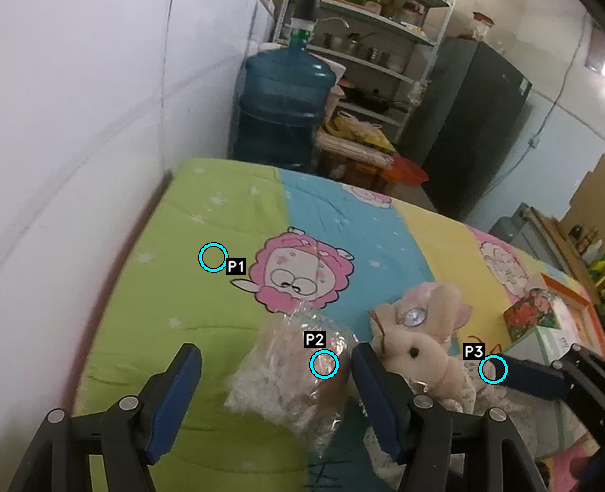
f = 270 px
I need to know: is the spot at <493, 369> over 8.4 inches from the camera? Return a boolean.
False
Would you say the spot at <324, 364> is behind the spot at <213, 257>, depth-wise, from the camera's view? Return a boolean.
False
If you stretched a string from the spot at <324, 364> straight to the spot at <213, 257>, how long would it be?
About 4.3 inches
